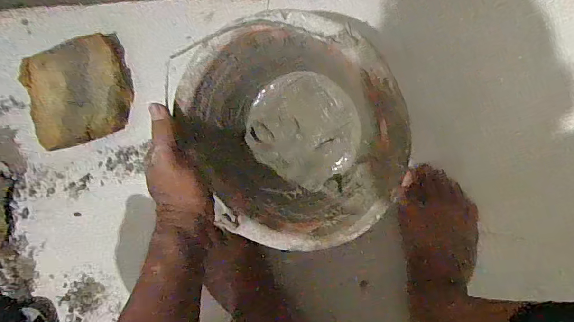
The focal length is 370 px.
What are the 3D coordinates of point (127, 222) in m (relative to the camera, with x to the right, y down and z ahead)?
(-0.268, 0.104, 0.628)

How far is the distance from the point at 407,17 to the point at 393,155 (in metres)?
0.24

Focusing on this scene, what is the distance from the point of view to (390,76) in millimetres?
377

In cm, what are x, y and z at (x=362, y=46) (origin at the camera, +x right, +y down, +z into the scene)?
(7.5, -11.4, 37.1)

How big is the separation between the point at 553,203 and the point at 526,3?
0.909 ft

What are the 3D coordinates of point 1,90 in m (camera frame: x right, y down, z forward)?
(-0.468, -0.116, 0.611)

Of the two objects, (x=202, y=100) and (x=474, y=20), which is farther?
(x=474, y=20)

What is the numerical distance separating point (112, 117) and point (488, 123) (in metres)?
0.56

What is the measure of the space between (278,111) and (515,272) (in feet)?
1.31

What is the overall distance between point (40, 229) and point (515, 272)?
760 mm

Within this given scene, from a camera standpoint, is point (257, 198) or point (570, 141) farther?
point (570, 141)

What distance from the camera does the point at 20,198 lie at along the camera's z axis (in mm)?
628

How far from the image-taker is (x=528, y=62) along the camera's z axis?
51.6cm

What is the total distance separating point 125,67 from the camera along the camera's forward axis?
57.5cm

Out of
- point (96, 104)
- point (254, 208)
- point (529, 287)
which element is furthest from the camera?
point (96, 104)

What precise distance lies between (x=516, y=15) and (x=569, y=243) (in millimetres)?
320

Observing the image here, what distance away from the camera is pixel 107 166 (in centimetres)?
60.8

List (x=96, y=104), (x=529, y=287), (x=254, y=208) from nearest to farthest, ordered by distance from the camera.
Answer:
(x=254, y=208) < (x=529, y=287) < (x=96, y=104)

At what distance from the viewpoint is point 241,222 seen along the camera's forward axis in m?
0.42

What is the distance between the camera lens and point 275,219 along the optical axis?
438mm

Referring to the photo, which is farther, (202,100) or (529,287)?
(529,287)

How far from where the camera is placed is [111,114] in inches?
22.54

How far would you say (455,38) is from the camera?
1.730 feet
